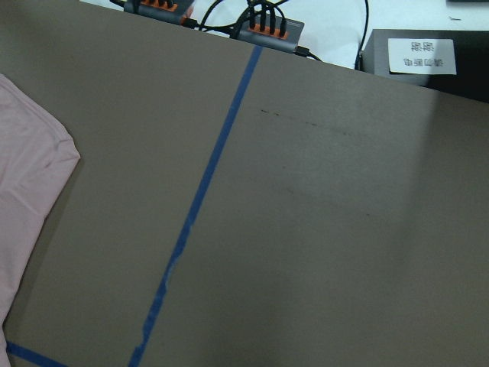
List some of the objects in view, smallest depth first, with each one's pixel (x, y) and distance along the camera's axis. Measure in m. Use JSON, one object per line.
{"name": "pink cloth", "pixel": [38, 156], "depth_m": 0.402}
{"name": "black box", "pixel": [471, 80], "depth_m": 0.426}

